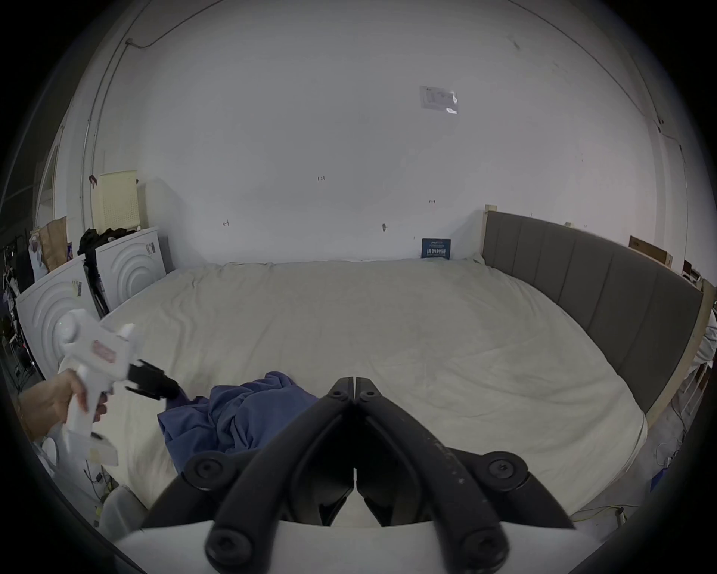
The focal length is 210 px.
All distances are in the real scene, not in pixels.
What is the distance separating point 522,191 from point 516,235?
580 millimetres

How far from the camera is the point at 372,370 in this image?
41.1 centimetres

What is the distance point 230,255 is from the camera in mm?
1207

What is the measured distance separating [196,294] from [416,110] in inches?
55.86

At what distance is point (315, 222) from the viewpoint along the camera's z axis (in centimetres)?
112.8

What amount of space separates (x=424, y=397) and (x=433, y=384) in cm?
3.6

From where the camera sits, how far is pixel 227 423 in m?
0.224

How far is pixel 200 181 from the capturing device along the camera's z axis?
1016mm

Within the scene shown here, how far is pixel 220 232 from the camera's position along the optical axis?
3.777 feet

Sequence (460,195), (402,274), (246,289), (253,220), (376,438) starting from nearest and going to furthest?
(376,438), (246,289), (402,274), (460,195), (253,220)

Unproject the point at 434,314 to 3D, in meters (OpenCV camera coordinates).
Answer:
(0.220, 0.077, 0.590)

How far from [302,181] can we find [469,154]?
3.139ft

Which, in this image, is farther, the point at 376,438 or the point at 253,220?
the point at 253,220

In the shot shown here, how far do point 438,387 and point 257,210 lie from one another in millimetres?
1235

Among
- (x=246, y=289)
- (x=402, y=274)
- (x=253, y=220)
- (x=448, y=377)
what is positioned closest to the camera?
(x=448, y=377)

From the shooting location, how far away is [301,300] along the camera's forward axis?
696mm

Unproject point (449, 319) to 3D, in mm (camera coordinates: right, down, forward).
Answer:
(254, 88, 557)

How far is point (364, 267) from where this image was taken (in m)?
1.010

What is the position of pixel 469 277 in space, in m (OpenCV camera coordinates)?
(0.483, -0.047, 0.842)

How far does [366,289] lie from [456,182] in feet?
2.705

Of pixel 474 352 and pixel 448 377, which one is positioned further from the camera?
pixel 474 352

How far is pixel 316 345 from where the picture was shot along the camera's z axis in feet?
1.582

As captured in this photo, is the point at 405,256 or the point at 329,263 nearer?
the point at 329,263
